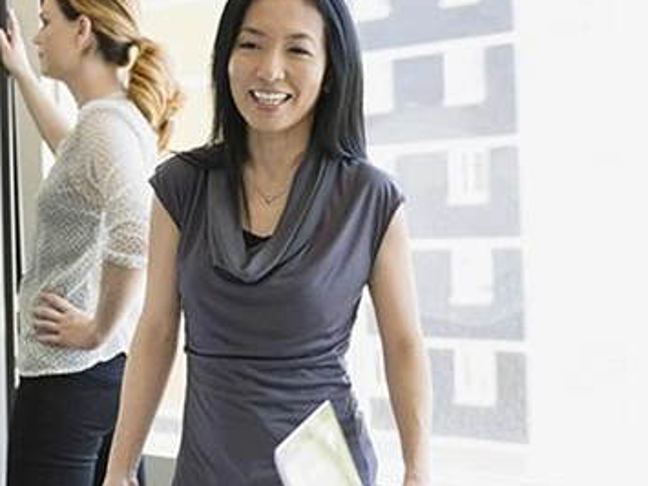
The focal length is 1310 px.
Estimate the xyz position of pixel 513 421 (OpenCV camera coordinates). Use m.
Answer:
(0.43, 0.41, 3.02)

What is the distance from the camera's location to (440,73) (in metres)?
3.13

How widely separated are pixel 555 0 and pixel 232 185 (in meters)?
1.27

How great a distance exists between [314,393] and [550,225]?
126 cm

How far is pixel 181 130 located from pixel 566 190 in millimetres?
1271

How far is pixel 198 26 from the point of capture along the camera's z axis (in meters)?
3.71

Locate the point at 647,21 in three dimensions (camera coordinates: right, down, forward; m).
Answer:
(0.66, -0.46, 2.78)

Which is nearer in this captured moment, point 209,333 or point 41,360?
point 209,333

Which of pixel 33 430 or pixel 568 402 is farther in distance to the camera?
pixel 568 402

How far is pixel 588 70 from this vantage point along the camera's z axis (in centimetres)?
288

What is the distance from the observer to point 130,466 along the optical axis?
1.84 metres

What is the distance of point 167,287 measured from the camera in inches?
75.1

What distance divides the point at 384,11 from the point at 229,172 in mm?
1436

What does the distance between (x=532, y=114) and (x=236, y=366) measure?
4.45ft

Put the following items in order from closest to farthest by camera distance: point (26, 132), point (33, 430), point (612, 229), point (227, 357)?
point (227, 357) → point (33, 430) → point (612, 229) → point (26, 132)

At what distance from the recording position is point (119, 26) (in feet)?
8.47

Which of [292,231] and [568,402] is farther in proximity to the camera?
[568,402]

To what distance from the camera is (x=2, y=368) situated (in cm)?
286

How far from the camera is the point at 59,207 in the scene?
2453mm

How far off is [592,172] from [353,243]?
1157 millimetres

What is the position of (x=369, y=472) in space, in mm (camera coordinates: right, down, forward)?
(64, 323, 1847)

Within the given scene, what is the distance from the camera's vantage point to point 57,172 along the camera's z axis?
2457 millimetres

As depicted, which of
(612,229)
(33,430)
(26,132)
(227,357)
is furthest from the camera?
(26,132)
